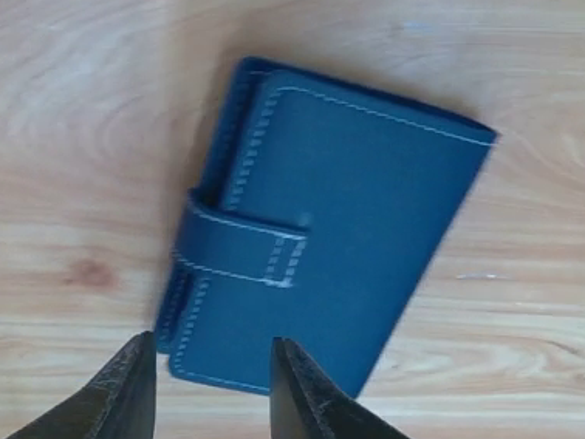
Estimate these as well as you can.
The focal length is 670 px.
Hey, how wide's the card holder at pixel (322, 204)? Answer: 7.6 cm
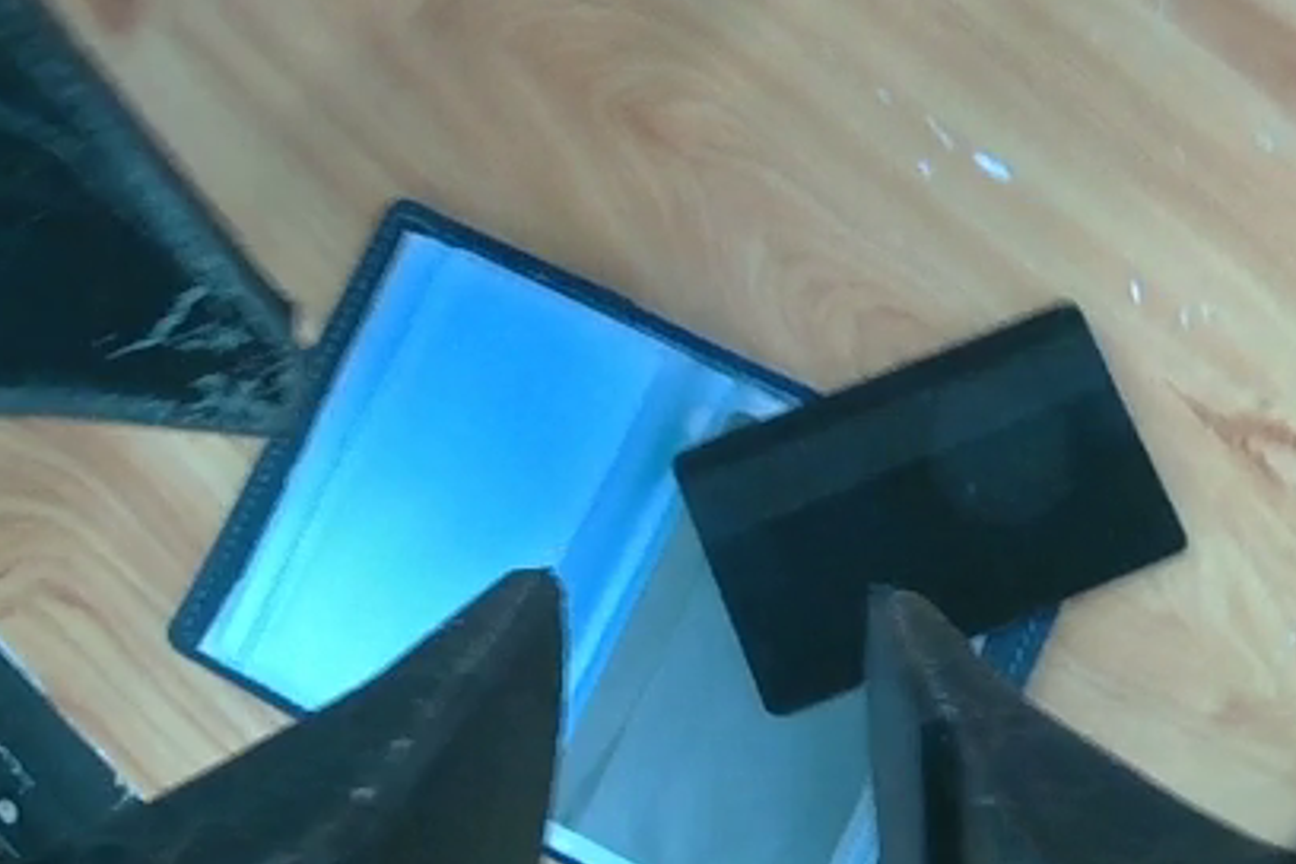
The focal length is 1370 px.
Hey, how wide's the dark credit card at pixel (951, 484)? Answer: 5.2 cm
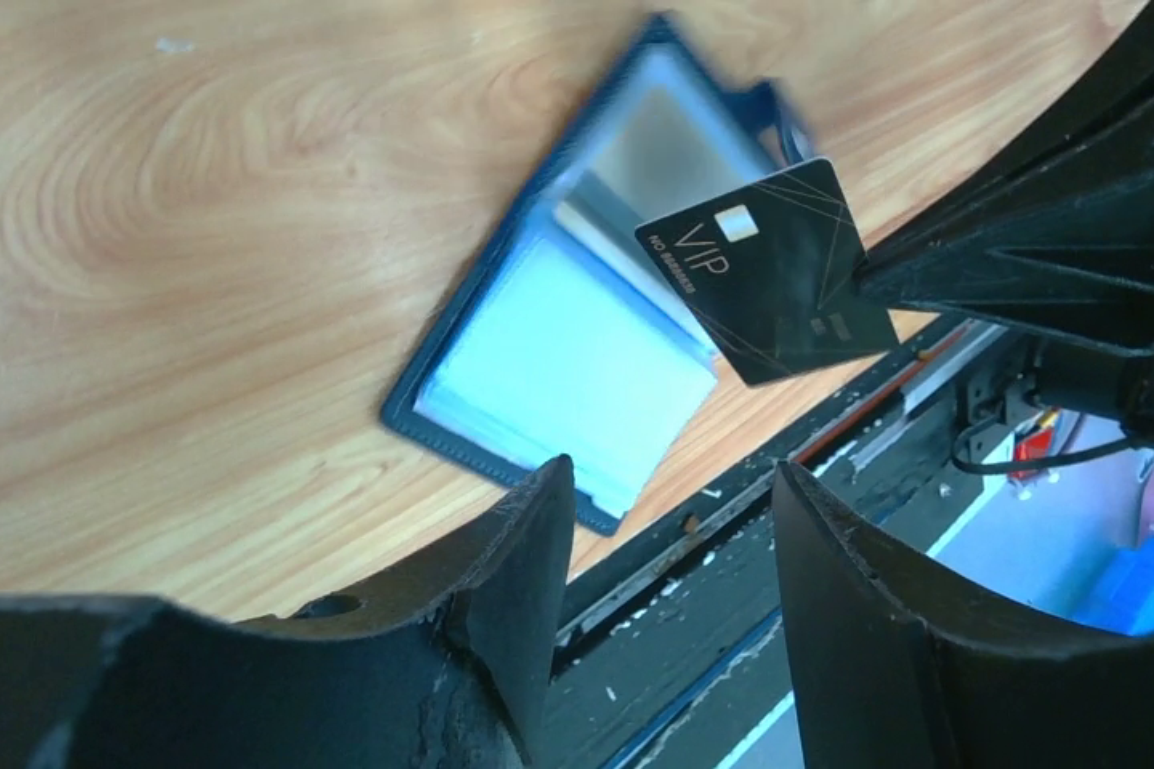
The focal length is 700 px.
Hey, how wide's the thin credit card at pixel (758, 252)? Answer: 5.1 cm
